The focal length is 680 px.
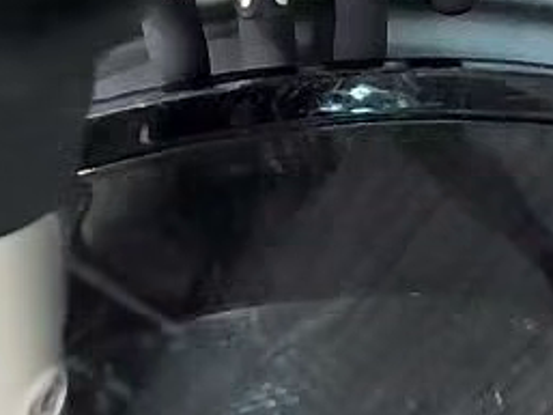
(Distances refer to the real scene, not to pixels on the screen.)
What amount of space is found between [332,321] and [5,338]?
10.6 centimetres

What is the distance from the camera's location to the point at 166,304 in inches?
6.48

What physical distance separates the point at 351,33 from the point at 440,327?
0.268ft

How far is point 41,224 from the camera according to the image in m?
0.073

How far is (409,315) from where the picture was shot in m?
0.174

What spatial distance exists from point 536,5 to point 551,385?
4.16 inches

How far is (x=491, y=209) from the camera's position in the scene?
0.161 meters

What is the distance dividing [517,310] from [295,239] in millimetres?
65

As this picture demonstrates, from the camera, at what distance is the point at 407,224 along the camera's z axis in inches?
6.29

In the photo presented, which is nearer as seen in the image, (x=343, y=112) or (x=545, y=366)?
(x=343, y=112)

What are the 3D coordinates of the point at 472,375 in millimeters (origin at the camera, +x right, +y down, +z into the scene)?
(54, 46, 187)

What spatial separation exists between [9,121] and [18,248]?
0.016 meters

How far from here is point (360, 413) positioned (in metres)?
0.189

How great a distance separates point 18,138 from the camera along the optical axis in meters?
0.063

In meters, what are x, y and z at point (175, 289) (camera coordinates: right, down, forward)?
(-0.024, 0.019, 0.163)

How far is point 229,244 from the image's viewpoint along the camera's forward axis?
6.18 inches

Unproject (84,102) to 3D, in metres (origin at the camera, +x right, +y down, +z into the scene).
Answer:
(-0.019, -0.011, 0.067)

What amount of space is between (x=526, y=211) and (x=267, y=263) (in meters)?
0.064

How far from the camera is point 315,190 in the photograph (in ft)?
0.497
